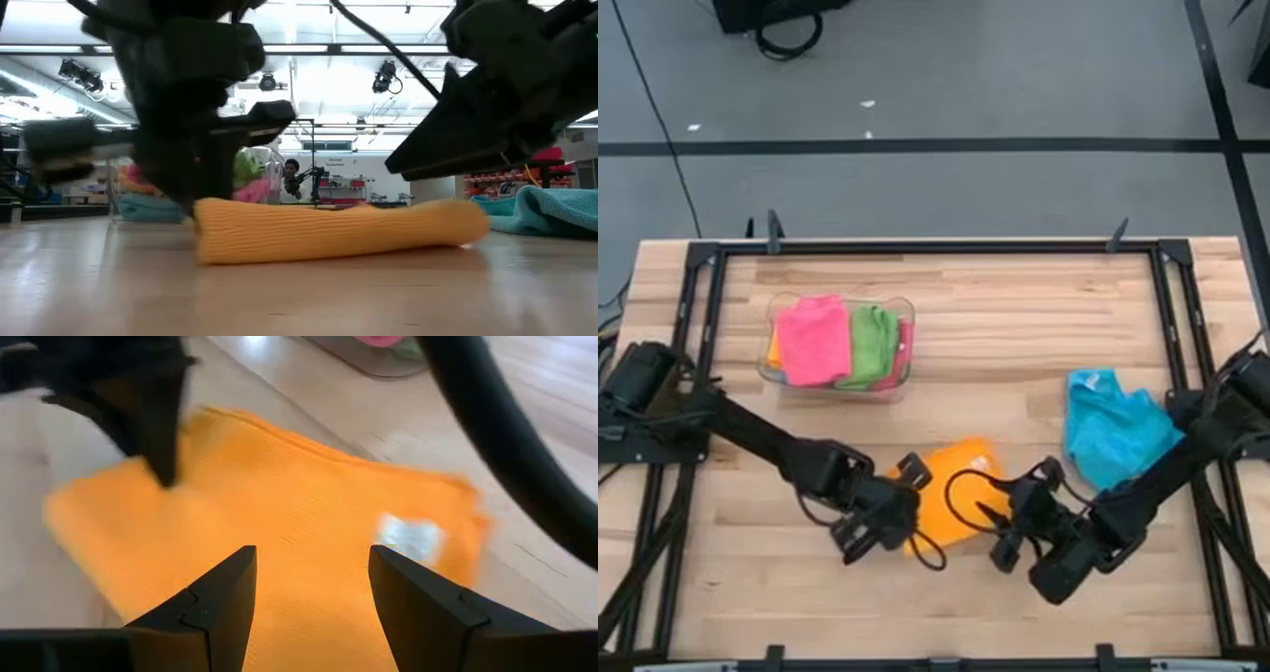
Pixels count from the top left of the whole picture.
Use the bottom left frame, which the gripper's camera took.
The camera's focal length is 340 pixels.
How far is it from the small white label at pixel (411, 536) over to the spot at pixel (340, 564) (cm)? Reply in plain English.
Answer:
Just about 4 cm.
Camera-to-spot at pixel (201, 505) range (cm)? Reply in plain English.
Answer:
Depth: 21 cm.
Between the spot at pixel (237, 490) and the spot at pixel (115, 502), what's the distance (cm)? Reply in plain English.
Answer:
They're about 7 cm apart.
How much further from the lens than the spot at pixel (227, 570) is the spot at pixel (237, 490) (cm)? Reply in plain English.
Answer:
13 cm.
Distance to the spot at pixel (115, 502) exceeds distance to the spot at pixel (340, 564) by how much (cm)? Reply in plain English.
Answer:
Looks like 3 cm.
